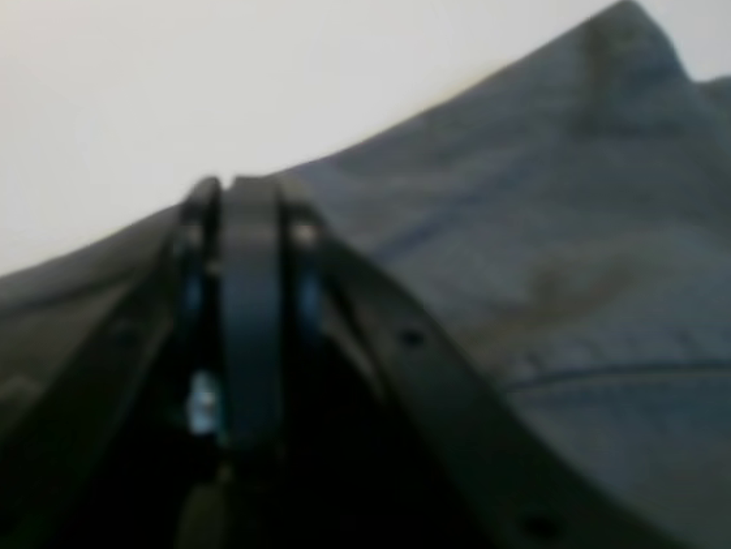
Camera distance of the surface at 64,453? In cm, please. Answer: I'd estimate 6.3 centimeters.
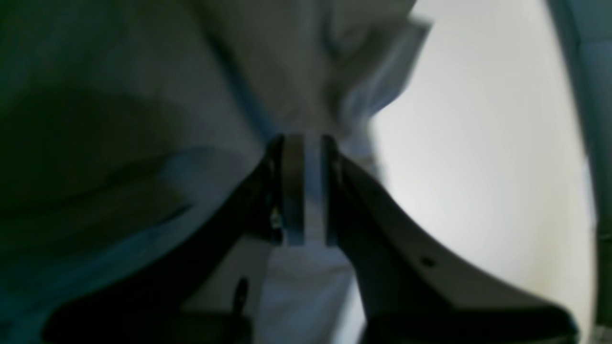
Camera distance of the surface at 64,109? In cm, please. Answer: I'd estimate 9.8 centimeters.
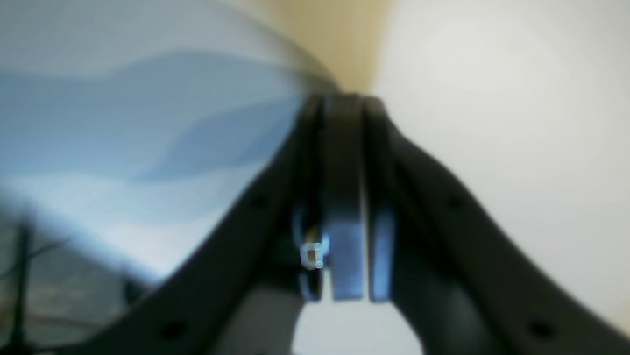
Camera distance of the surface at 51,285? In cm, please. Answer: I'd estimate 117.2 centimeters.
